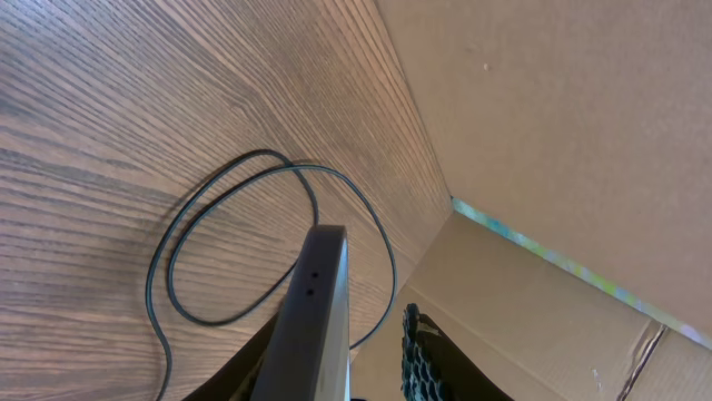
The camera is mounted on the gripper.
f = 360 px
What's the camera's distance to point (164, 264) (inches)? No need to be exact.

Approximately 12 in.

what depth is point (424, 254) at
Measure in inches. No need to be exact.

Approximately 33 in.

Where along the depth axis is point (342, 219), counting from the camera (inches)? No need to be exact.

Approximately 20 in.

